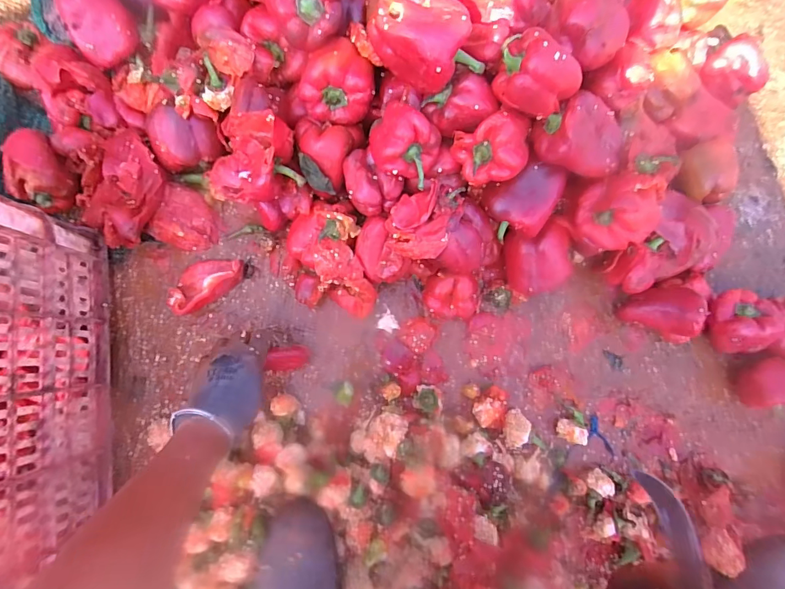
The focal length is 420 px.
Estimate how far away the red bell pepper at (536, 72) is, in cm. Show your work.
Edge pixels: (506, 39), (571, 96)
Real span ≈ 9.0 cm
Span in the image = √((571 − 506)² + (96 − 39)²) = 86 px
Distance from the camera = focal length × real span / span in the image = 420 × 9.0 / 86 = 44.0 cm
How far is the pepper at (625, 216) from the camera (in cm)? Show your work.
Edge pixels: (574, 211), (661, 211)
Real span ≈ 10.7 cm
Span in the image = 661 − 574 = 87 px
Distance from the camera = focal length × real span / span in the image = 420 × 10.7 / 87 = 51.7 cm
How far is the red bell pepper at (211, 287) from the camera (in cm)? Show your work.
Edge pixels: (167, 304), (243, 261)
Real span ≈ 12.1 cm
Span in the image = √((243 − 167)² + (304 − 261)²) = 87 px
Distance from the camera = focal length × real span / span in the image = 420 × 12.1 / 87 = 58.4 cm
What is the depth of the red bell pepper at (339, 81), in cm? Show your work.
Edge pixels: (341, 37), (341, 125)
Real span ≈ 10.4 cm
Span in the image = 125 − 37 = 88 px
Distance from the camera = focal length × real span / span in the image = 420 × 10.4 / 88 = 49.6 cm
